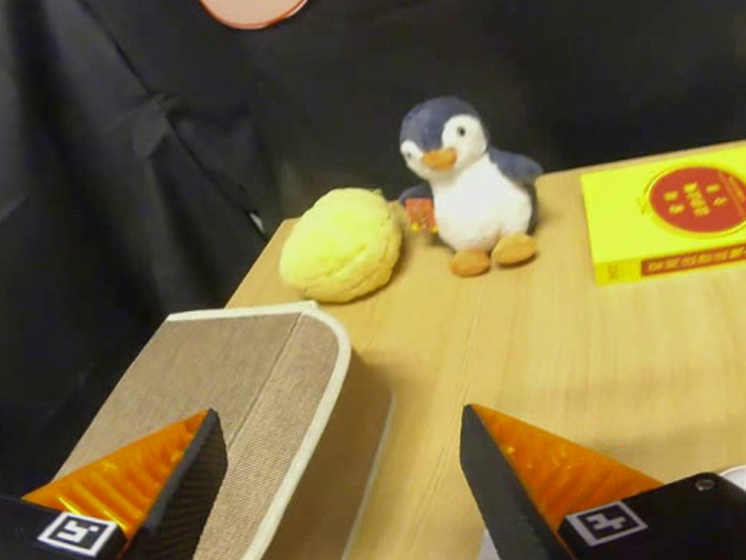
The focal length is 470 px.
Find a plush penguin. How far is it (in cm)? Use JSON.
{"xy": [476, 176], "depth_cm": 52.7}
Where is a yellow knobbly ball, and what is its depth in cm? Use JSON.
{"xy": [343, 245], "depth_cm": 56.3}
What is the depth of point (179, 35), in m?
0.869
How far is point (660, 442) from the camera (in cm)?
27.3
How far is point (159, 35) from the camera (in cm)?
89.1
